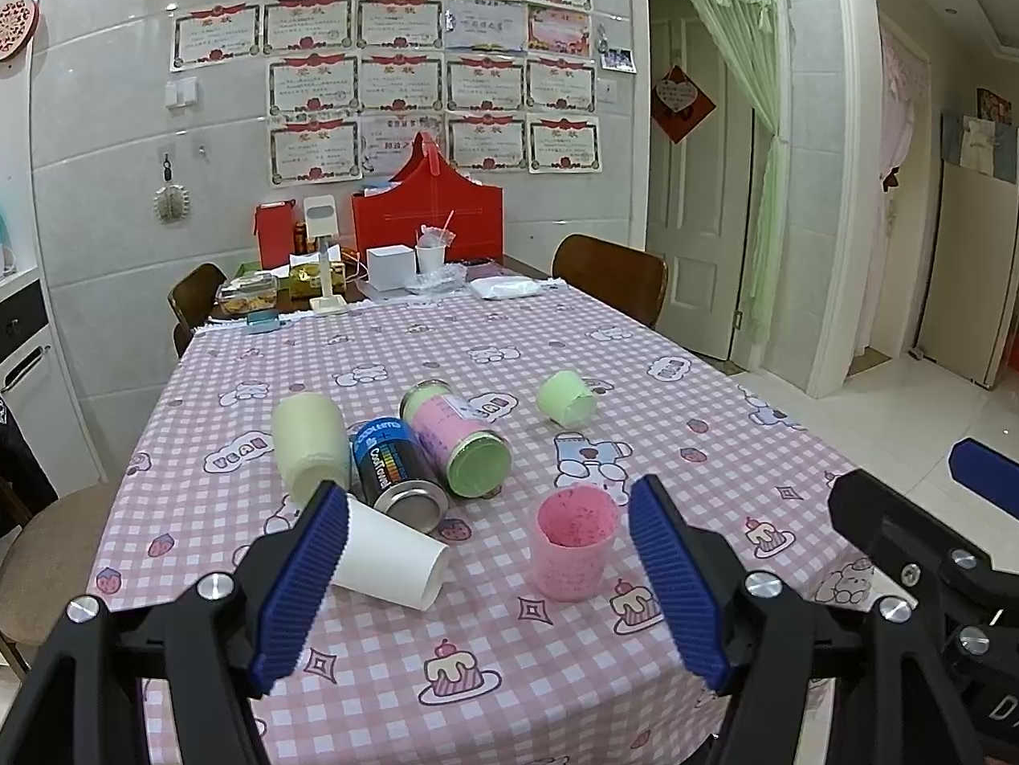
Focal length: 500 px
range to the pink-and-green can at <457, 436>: 44.1 cm.
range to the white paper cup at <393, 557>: 31.6 cm.
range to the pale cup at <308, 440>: 42.4 cm.
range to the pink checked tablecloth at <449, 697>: 26.2 cm.
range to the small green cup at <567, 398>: 54.5 cm.
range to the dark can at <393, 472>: 39.0 cm.
